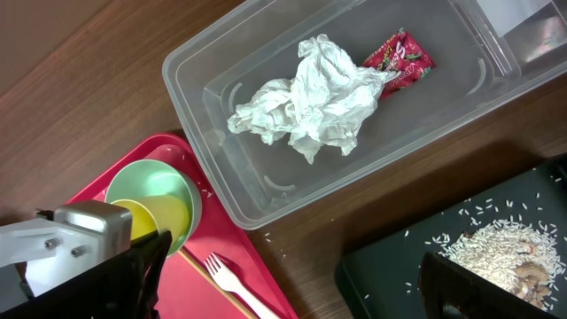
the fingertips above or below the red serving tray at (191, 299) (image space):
Above.
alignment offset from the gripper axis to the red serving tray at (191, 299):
Left by 11.6 cm; down by 24.8 cm.
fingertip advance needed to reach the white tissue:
22.9 cm.
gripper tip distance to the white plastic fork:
29.3 cm.
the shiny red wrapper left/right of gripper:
Right.
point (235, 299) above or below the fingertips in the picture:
Below.
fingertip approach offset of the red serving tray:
18.7 cm.
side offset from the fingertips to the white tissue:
Right by 3.5 cm.
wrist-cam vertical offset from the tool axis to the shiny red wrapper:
Up by 4.4 cm.
